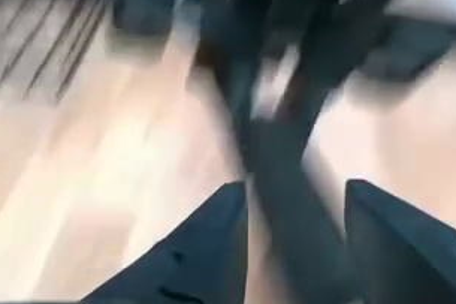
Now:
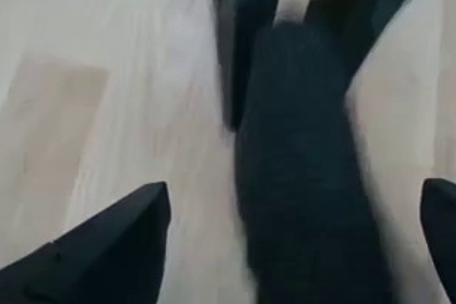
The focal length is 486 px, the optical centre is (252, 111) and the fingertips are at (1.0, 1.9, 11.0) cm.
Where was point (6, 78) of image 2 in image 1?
[52, 234]
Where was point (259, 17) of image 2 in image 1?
[246, 117]
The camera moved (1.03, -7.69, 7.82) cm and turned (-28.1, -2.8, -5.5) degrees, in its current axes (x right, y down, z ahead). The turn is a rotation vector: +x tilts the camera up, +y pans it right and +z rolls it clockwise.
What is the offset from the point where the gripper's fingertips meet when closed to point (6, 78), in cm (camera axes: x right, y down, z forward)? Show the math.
In image 1: (52, 234)
Lens distortion: small
Corrected for the turn = (52, 234) rotated by (28.1, 2.8, 5.5) degrees = (79, -28)
Parallax in y = -28 − 78 = -106 px
Pixels from centre = -28 − 111 = -139 px
Depth = (focal length × move down − pixels from centre × move ahead) / parallax = (486 × (-7.69) − (-139) × 7.82) / (-106) = (-3737.34 − (-1086.98)) / (-106) = -2650.36 / (-106) = 25.0 cm
Right of the camera = (x − centre x) × depth / focal length = (6 − 252) × 25.0 / 486 = -12.7 cm
Down from the camera = (y − centre y) × depth / focal length = (78 − 111) × 25.0 / 486 = -1.7 cm
From the fingertips = (right, down, depth) − fingertips = (-12.7, -1.7, 25.0) − (1.0, 1.9, 11.0) = (-13.7, -3.6, 14.0) cm
Between the fingers? no
